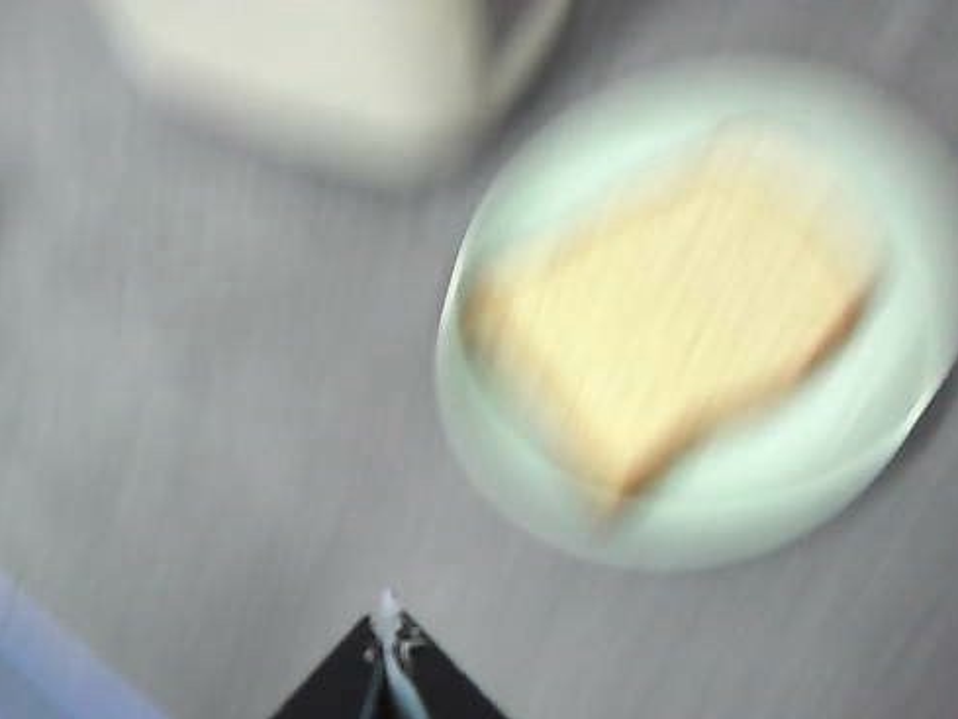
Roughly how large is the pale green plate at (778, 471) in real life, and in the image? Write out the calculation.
Real size ≈ 22.8 cm
Opposite edges: (499, 174), (902, 442)
Size in the image = √((902 - 499)² + (442 - 174)²) = 484 px
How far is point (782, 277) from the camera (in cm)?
38.5
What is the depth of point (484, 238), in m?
0.435
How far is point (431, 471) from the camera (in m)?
0.392
